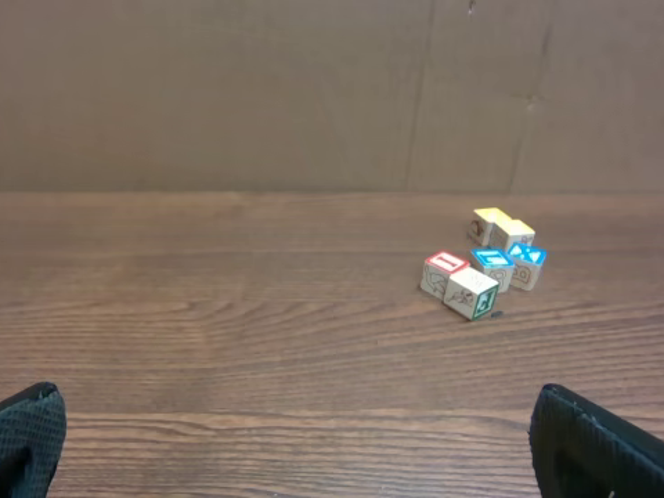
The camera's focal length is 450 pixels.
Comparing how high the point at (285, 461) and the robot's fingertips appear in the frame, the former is lower.
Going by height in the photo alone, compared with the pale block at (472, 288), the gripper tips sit lower.
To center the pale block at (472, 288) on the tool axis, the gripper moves 151 mm to the right and 121 mm down.
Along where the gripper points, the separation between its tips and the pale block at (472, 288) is 251 mm.
